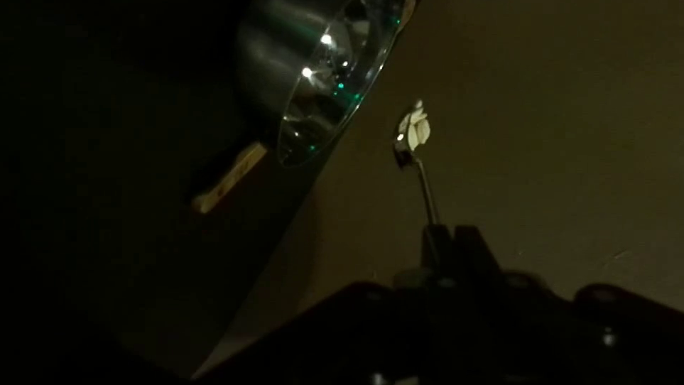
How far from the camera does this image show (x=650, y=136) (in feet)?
1.88

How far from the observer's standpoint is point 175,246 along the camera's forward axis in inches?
14.92

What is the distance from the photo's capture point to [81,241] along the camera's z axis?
0.881 ft

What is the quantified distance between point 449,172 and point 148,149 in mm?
428

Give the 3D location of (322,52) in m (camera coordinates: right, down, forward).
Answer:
(-0.011, -0.081, 0.304)

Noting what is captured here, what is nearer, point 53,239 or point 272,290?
point 53,239

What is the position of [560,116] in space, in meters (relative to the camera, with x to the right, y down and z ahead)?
(0.250, -0.086, 0.593)

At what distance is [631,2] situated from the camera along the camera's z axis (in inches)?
21.79

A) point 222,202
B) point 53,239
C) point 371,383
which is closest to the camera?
point 371,383

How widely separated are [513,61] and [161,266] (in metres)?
0.44

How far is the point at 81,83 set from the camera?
0.673 feet

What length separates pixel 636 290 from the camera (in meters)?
0.60

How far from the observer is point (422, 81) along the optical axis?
2.034ft

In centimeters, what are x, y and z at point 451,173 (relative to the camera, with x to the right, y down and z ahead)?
(13.4, -2.3, 63.3)

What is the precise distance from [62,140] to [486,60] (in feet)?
1.61

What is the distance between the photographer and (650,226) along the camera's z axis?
0.59 metres

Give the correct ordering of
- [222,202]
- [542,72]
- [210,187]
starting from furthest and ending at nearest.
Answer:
[542,72] → [222,202] → [210,187]

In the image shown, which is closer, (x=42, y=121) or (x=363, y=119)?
(x=42, y=121)

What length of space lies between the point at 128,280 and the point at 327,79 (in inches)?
7.22

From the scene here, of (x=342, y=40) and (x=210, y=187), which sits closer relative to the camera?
(x=342, y=40)

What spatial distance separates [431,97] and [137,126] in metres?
0.43

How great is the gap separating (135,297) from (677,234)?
56.8 cm

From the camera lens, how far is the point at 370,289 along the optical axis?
4.74 inches
